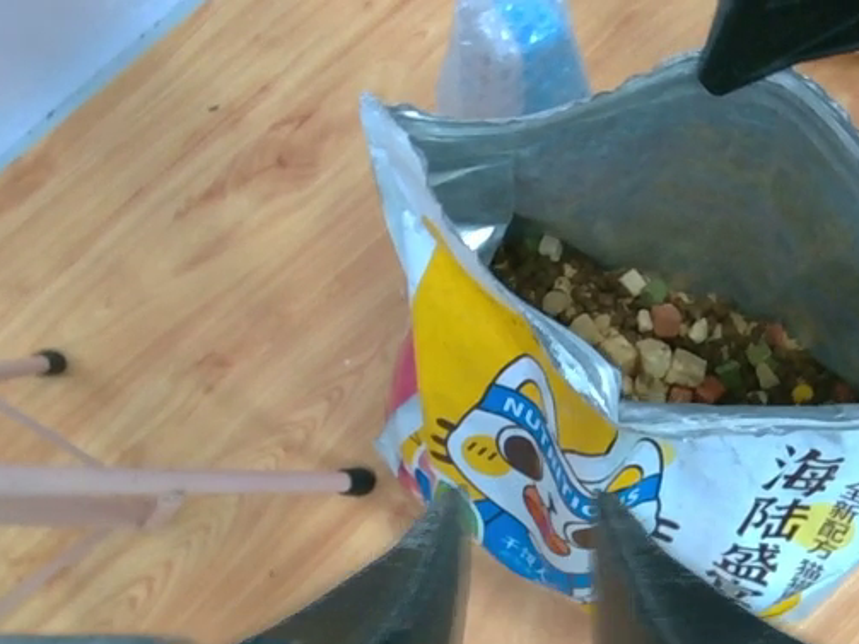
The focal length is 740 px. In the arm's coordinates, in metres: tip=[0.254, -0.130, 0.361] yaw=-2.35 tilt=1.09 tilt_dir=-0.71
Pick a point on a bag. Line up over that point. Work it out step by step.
Bag: at (731, 192)
Where the gripper would land: (590, 547)
Error right in the image ~ 0.067 m
Error up in the image ~ 0.140 m
Image right, in the arm's axes = (cos(yaw), sin(yaw)) = (cos(-2.35), sin(-2.35)) = (-0.703, -0.711)
Image up, in the arm's axes = (-sin(yaw), cos(yaw)) = (0.711, -0.703)
Move = error right * image right + error up * image up = 0.067 * (-0.703, -0.711) + 0.140 * (0.711, -0.703) = (0.052, -0.146) m
Target = tip + move = (0.254, -0.130) + (0.052, -0.146) = (0.306, -0.276) m
Length of the move = sqrt(0.052**2 + (-0.146)**2) = 0.155 m
Lined up to begin with (within 0.02 m)? 0.155 >= 0.02, so no
